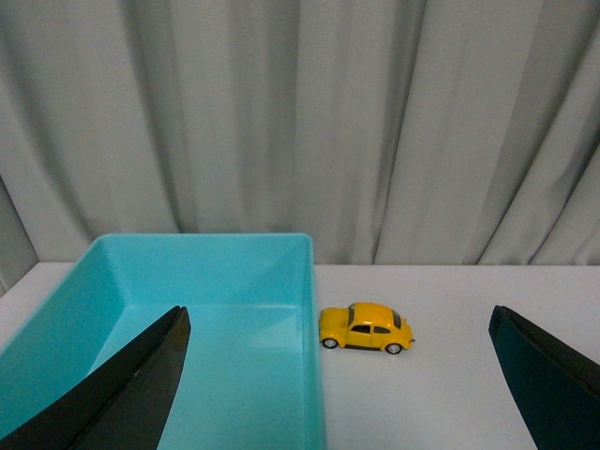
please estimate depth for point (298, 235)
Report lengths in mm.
roughly 423 millimetres

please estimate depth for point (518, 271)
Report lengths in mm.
roughly 549 millimetres

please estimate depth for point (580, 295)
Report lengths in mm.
roughly 505 millimetres

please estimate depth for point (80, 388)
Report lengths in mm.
roughly 69 millimetres

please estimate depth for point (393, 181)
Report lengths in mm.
roughly 462 millimetres

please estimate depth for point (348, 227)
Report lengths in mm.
roughly 509 millimetres

